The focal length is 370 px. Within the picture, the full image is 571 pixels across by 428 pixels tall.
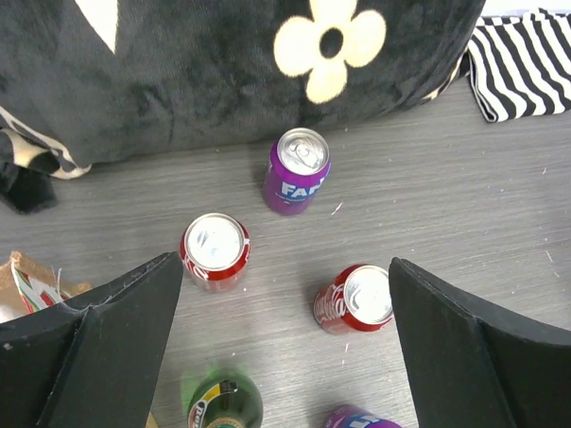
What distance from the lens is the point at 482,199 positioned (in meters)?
0.53

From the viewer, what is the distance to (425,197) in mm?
516

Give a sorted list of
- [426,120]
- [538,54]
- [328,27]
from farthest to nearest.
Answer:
[538,54] → [426,120] → [328,27]

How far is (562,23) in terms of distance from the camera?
26.17 inches

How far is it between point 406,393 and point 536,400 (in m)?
0.41

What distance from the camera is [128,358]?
101 mm

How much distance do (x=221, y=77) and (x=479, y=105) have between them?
449 mm

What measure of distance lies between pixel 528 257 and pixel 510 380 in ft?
1.74

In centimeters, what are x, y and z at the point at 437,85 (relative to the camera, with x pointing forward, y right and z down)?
(45.4, 18.7, -15.8)

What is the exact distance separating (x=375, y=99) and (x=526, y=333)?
0.37 metres

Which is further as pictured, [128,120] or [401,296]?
[128,120]

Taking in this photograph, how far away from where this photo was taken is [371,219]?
0.49 metres

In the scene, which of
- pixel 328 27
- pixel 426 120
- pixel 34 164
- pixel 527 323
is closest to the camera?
pixel 527 323

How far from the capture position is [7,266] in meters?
0.27

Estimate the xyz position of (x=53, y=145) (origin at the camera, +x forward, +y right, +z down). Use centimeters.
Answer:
(39.0, -24.4, -7.2)

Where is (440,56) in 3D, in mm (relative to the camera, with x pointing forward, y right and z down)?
(399, 168, -171)

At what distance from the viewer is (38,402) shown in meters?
0.07

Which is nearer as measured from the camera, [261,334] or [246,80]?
[246,80]

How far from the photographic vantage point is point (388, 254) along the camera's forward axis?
480 millimetres

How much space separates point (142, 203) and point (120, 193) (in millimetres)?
30

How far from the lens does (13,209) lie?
42.7cm

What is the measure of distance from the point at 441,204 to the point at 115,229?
1.405 feet

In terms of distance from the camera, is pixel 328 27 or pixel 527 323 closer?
pixel 527 323
